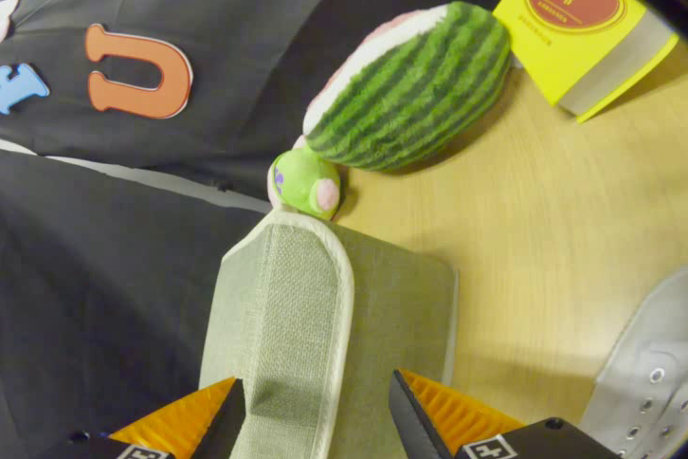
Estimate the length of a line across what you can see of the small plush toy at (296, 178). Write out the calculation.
Real span ~ 12.2 cm
Opposite edges: (269, 171), (343, 191)
Span in the image = sqrt((343 - 269)**2 + (191 - 171)**2) = 77 px
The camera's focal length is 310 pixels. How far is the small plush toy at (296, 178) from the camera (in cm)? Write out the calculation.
Distance = focal length * real span / span in the image = 310 * 12.2 / 77 = 49.1 cm
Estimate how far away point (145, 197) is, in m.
0.889
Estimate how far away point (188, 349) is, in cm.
88.8
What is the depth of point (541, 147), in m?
0.185
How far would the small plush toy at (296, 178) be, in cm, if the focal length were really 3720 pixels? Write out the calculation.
Distance = focal length * real span / span in the image = 3720 * 12.2 / 77 = 589.4 cm
